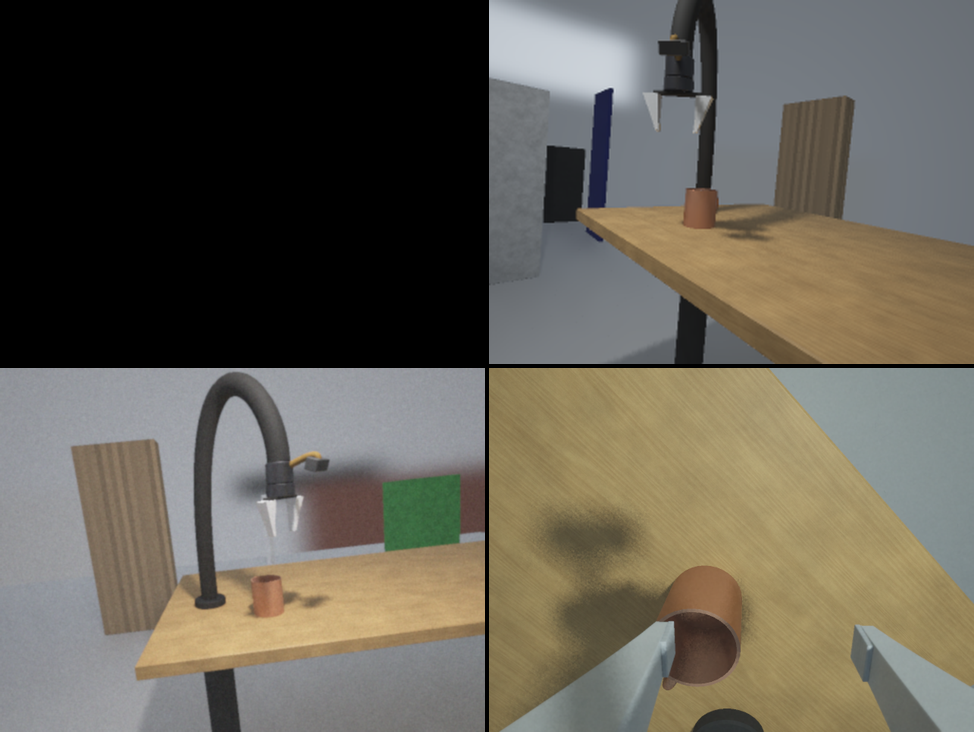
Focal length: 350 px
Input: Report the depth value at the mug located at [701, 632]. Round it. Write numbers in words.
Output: thirty-seven centimetres
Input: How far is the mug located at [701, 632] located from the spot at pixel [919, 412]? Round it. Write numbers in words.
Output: ninety-one centimetres
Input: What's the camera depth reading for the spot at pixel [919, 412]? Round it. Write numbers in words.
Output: ninety-four centimetres
